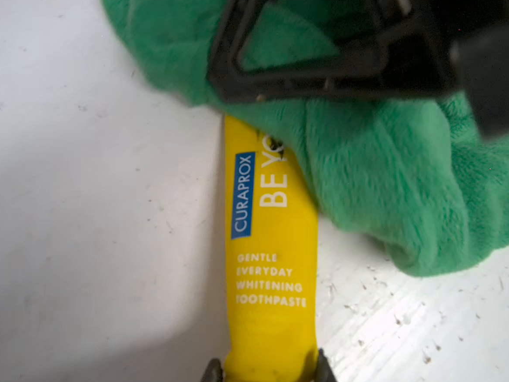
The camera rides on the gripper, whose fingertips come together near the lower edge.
To center the green cloth at pixel (408, 184) on the gripper's axis, what sideways and vertical motion is required? A rough figure will do.
Right: 2in, then up: 2in
After going 2in forward, am I still short of the yellow toothpaste tube at pixel (274, 238)? (yes/no)
No
